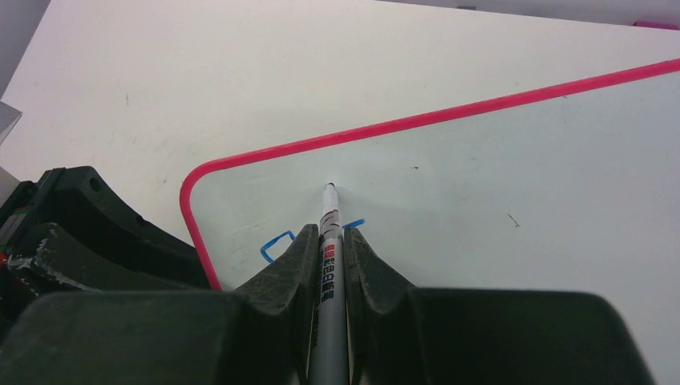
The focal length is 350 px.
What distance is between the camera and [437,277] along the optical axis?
209 mm

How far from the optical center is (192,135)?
422mm

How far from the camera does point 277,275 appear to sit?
8.9 centimetres

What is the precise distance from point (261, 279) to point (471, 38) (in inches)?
16.34

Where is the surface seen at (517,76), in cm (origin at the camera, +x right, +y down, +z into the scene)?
(20.1, -12.9, 38.5)

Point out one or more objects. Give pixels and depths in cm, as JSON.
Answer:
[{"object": "marker", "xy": [327, 273], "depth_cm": 10.9}]

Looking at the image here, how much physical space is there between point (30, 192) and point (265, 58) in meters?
0.324

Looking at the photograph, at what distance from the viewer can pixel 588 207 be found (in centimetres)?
20.0

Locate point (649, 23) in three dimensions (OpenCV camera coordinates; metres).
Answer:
(0.354, -0.191, 0.390)

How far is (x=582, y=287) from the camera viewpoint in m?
0.216

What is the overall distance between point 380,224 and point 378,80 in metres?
0.258

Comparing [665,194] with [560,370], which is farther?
[665,194]

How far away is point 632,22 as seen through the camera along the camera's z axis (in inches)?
15.47

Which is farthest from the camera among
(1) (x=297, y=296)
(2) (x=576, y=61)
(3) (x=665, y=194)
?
(2) (x=576, y=61)

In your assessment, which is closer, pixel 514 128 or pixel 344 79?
pixel 514 128

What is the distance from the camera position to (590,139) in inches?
7.37

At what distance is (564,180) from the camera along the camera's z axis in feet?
0.637
